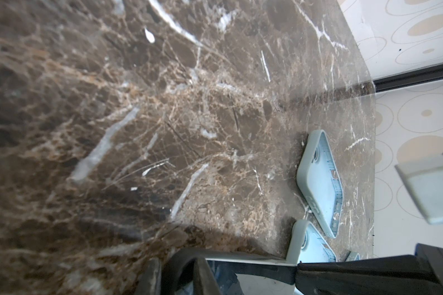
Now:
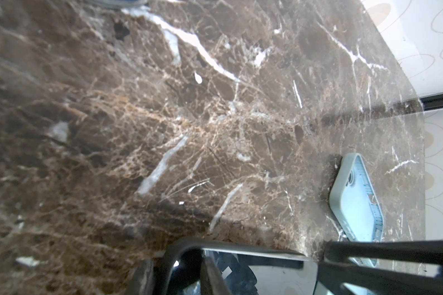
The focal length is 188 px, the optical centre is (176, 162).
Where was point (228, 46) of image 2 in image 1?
[186, 2]
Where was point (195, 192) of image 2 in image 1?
[152, 176]
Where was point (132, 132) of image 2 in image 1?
[57, 100]
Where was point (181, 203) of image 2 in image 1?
[133, 189]
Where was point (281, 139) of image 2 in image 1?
[249, 114]
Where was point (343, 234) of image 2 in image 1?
[309, 209]
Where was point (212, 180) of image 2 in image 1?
[173, 160]
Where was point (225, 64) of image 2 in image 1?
[184, 22]
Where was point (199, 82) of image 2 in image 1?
[151, 42]
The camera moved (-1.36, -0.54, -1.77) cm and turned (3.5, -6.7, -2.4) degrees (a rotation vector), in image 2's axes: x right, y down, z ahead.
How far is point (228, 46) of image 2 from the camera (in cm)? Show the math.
In image 1: (186, 2)
Lens distortion: small, but non-square pixels can throw off triangulation
Depth by eye ~ 13.3 cm
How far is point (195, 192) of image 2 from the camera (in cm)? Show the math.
In image 1: (152, 176)
Lens distortion: small
Without the rotation = (152, 176) rotated by (-3.5, 6.7, 2.4) degrees = (173, 187)
Shift in x = 173 - 195 = -22 px
Pixels from centre = 173 - 176 = -3 px
Depth = (focal length * move right - pixels from centre * move ahead) / shift = (188 * (-1.36) - (-3) * (-1.77)) / (-22) = (-255.68 - 5.31) / (-22) = -260.99 / (-22) = 11.9 cm
